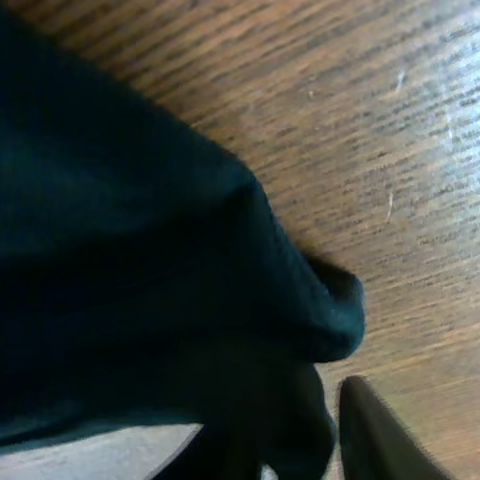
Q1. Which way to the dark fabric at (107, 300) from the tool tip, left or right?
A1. left

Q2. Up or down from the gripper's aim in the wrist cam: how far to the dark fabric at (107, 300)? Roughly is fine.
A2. 0.02 m up

